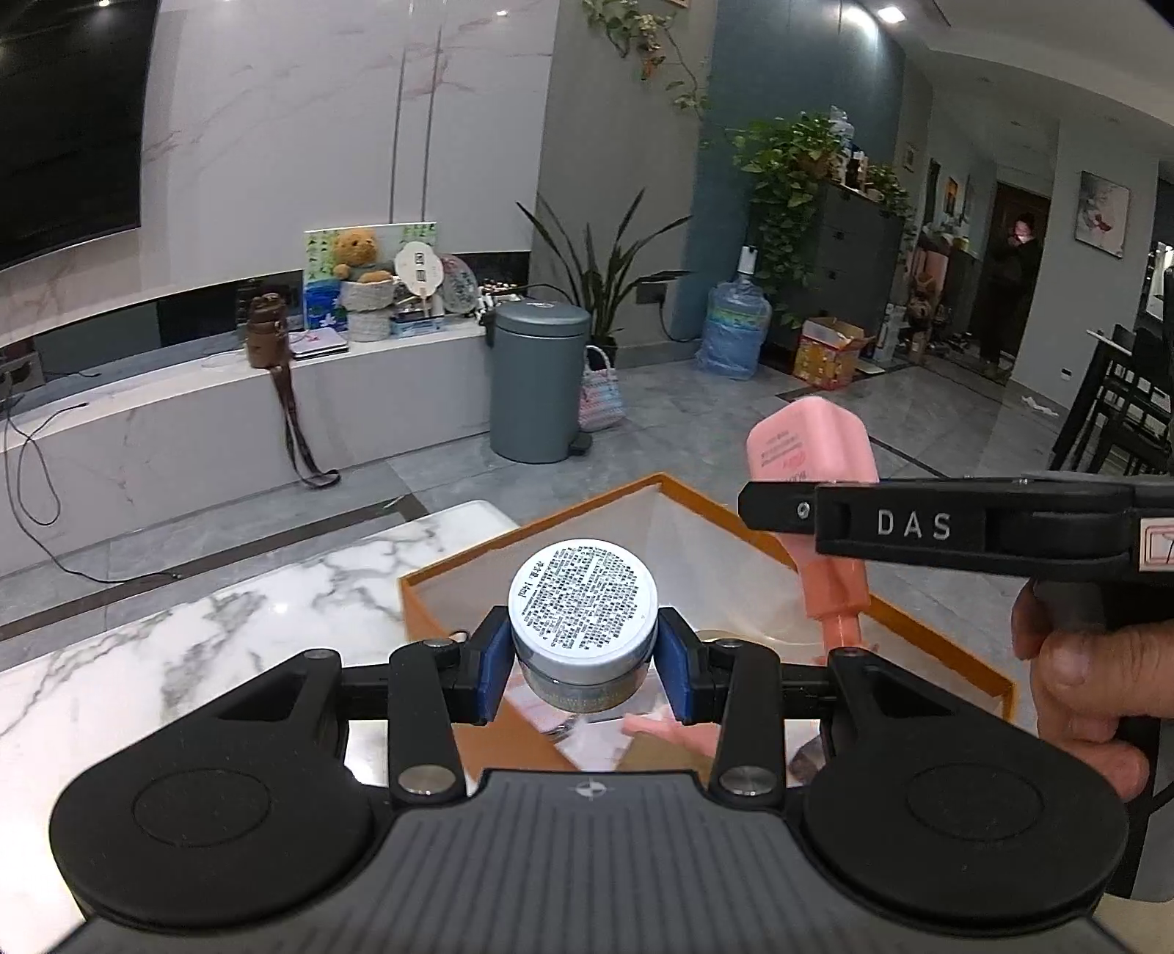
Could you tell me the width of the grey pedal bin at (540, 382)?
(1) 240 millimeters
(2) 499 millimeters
(1) 240 millimeters
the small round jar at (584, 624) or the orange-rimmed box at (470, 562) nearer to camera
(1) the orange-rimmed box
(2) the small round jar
(2) the small round jar
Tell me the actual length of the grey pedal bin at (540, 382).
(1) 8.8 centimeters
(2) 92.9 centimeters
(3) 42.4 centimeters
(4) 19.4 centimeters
(3) 42.4 centimeters
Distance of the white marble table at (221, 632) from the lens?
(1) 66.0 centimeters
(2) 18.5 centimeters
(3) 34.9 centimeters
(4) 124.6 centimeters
(3) 34.9 centimeters
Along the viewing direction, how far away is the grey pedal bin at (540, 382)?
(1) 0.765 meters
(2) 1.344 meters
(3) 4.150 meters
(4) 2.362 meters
(2) 1.344 meters
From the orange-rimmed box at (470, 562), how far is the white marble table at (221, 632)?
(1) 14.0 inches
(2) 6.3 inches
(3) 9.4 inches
(3) 9.4 inches
